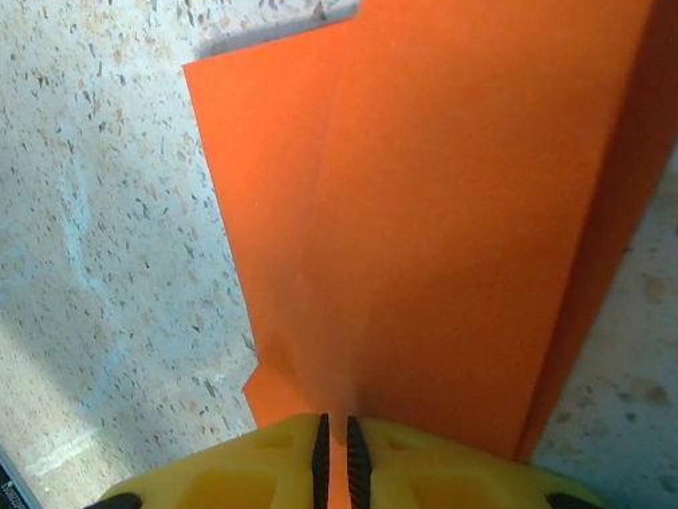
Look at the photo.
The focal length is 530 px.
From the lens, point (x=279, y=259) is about 9.0 centimetres away.
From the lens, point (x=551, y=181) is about 5.5 centimetres away.
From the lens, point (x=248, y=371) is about 11.3 centimetres away.
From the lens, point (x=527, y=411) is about 6.7 centimetres away.
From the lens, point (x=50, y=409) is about 25.1 centimetres away.
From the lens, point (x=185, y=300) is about 12.1 centimetres away.
